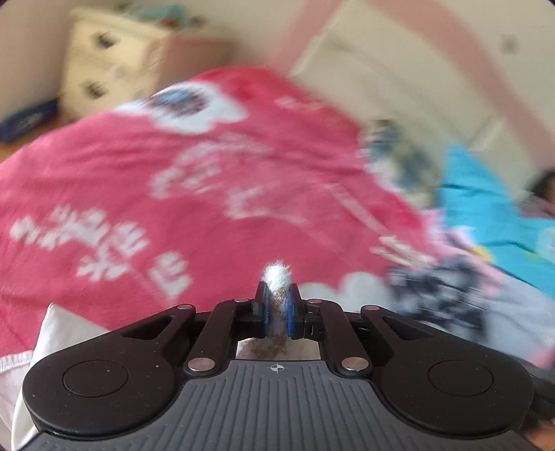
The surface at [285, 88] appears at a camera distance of 26in.
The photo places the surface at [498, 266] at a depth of 12in.
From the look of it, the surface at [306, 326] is 4in from the camera.
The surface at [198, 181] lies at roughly 12in from the camera.
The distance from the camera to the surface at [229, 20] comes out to 30in.
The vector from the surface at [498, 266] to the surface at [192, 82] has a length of 26in.
